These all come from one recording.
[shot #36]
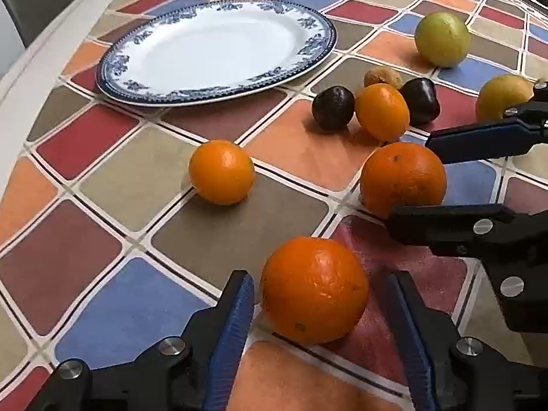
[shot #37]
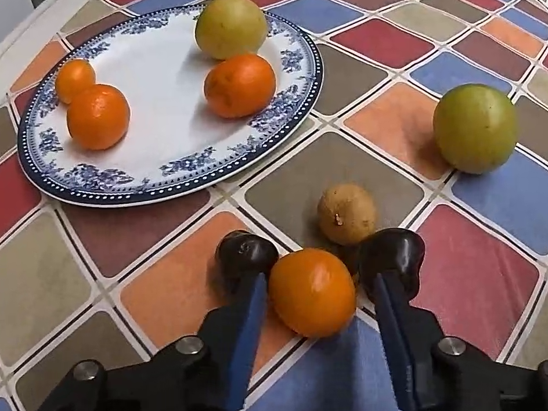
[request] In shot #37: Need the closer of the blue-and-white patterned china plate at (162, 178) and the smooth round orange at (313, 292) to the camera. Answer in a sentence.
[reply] The closer one is the smooth round orange.
